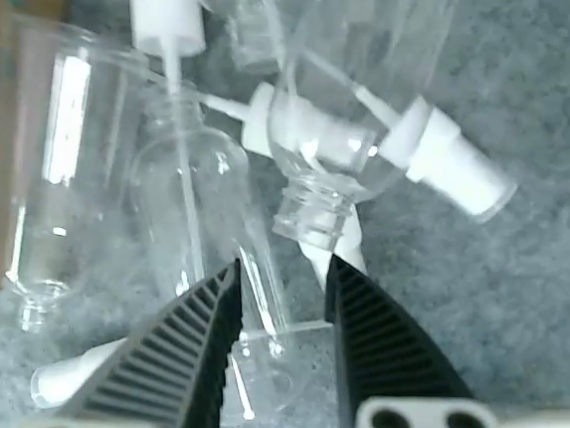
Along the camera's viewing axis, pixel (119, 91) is 16.6 cm out.
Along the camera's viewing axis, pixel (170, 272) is 18.3 cm out.
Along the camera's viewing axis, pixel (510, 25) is 14.6 cm out.
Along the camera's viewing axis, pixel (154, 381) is 8.7 cm out.
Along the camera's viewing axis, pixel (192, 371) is 9.0 cm out.
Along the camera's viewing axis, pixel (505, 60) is 14.8 cm out.
